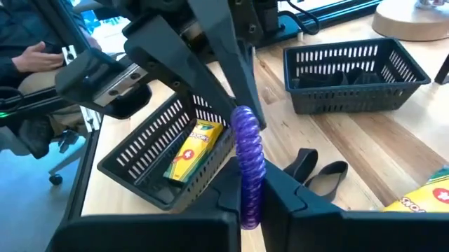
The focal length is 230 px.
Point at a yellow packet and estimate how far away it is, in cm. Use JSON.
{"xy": [197, 146], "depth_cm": 28.6}
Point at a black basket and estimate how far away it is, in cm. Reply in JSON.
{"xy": [377, 57], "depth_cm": 33.4}
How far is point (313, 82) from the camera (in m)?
0.353
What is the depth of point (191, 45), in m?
0.150
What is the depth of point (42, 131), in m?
0.849
